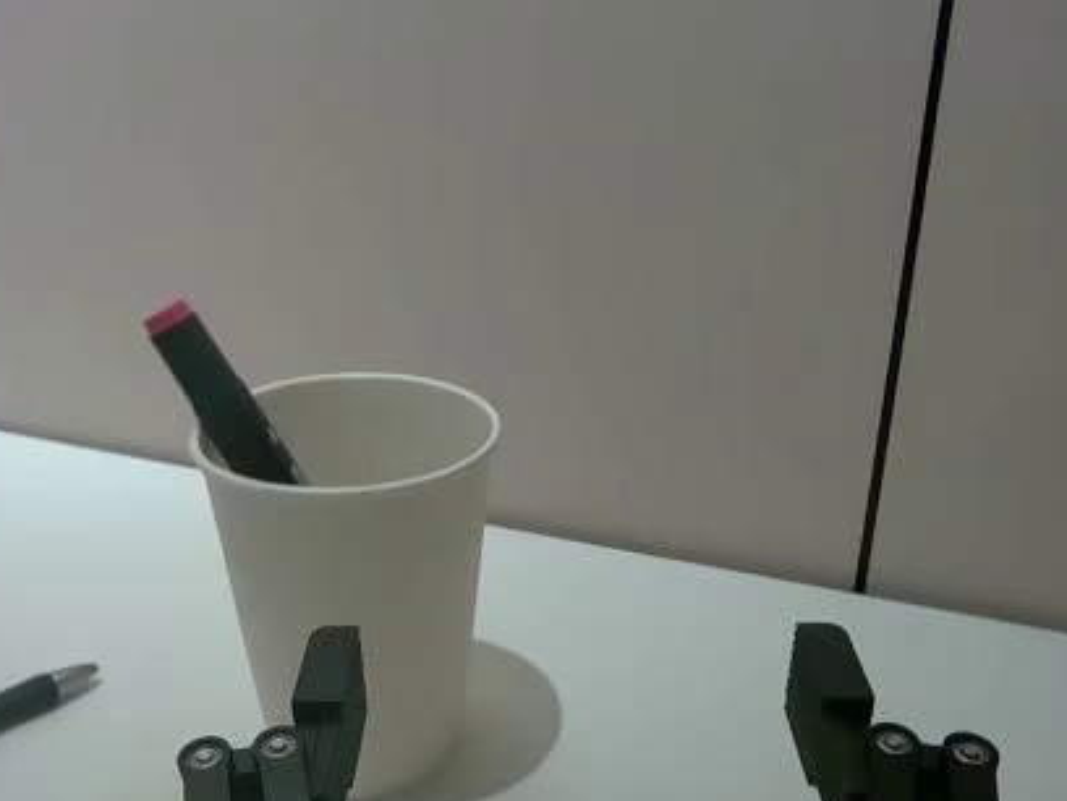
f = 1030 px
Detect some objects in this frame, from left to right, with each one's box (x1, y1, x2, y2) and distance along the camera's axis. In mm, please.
- black marker: [144, 301, 306, 484]; 294 mm
- white paper cup: [191, 372, 500, 798]; 270 mm

